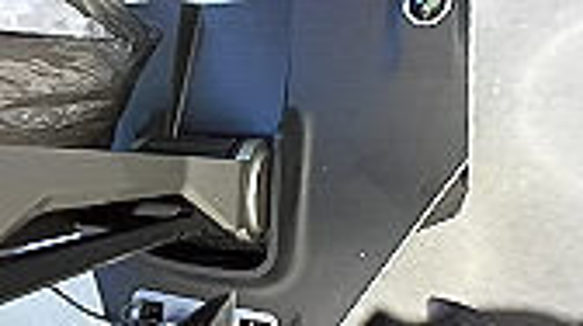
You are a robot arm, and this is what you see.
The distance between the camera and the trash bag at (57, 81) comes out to 0.27m.
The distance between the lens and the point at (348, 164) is 0.39m.
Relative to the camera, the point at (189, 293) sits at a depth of 0.45m.
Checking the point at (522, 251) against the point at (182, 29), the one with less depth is the point at (182, 29).
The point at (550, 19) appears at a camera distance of 0.59m.
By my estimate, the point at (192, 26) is 0.52m from the camera.
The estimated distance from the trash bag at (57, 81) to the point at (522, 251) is 0.77m.
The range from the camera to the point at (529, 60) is 0.60m.
